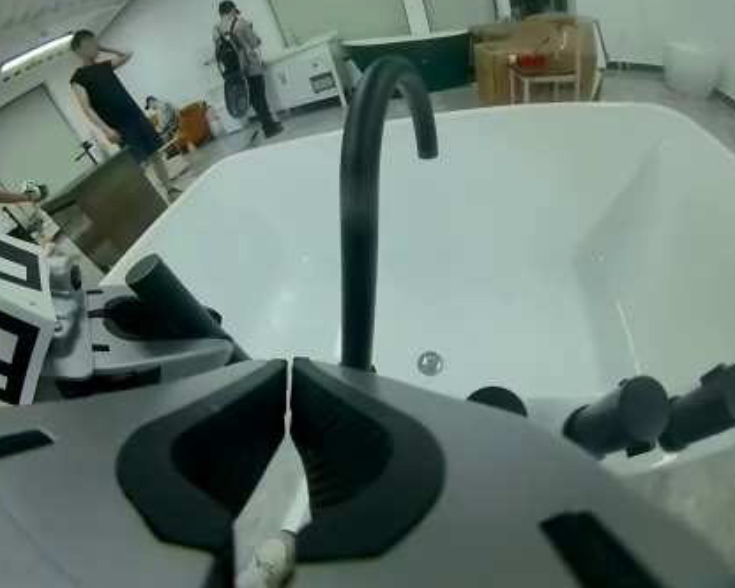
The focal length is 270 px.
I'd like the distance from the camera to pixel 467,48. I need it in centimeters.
Roughly 189.8 centimeters from the viewpoint.
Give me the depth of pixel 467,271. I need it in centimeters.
Around 86.4 centimeters.
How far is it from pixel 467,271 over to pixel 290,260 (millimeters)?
I get 620 millimeters.
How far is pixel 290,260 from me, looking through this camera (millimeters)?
Maybe 979 millimeters.
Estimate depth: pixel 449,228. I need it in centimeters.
Its depth is about 80.9 centimeters.
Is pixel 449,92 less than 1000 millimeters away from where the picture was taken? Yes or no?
No
